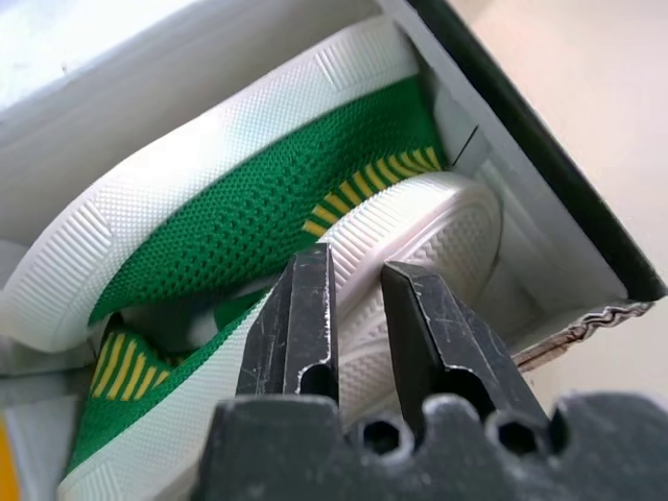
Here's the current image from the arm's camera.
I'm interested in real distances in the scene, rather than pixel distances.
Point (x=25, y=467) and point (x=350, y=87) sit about one hundred fifty millimetres from each other.
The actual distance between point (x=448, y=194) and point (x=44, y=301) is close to one hundred seventeen millimetres.
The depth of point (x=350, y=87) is one hundred twenty-nine millimetres.
